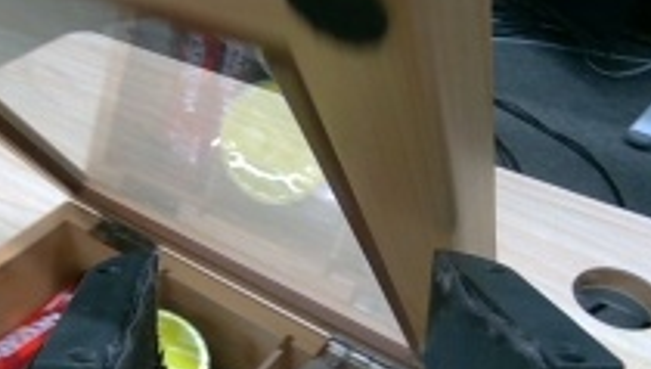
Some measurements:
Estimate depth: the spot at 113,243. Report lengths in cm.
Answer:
Somewhere near 32.2cm.
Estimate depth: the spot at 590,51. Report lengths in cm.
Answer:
Somewhere near 202.2cm.
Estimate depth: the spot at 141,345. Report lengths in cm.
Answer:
Somewhere near 7.9cm.
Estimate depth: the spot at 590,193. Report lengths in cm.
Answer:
Somewhere near 152.1cm.
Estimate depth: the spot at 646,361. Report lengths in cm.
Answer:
Somewhere near 37.2cm.
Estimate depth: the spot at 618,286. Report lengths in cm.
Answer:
Somewhere near 43.0cm.
